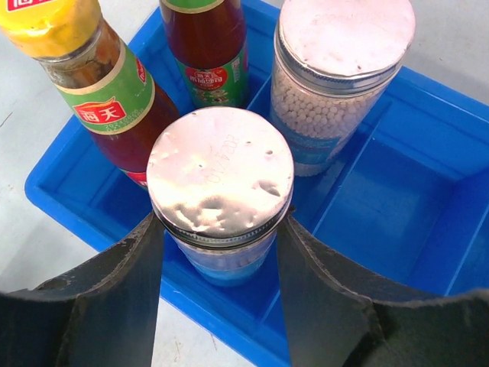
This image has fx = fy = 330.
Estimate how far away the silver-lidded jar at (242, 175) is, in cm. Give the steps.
Actual size ≈ 5.6 cm
Opposite edges: (169, 232), (286, 143)
Size in pixels = √((286 - 169)² + (232 - 143)²) = 147 px
Depth = focal length · actual size / size in pixels = 330 · 5.6 / 147 = 12.6 cm
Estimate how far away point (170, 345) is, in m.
0.258
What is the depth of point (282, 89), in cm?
16.8
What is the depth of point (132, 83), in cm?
14.6
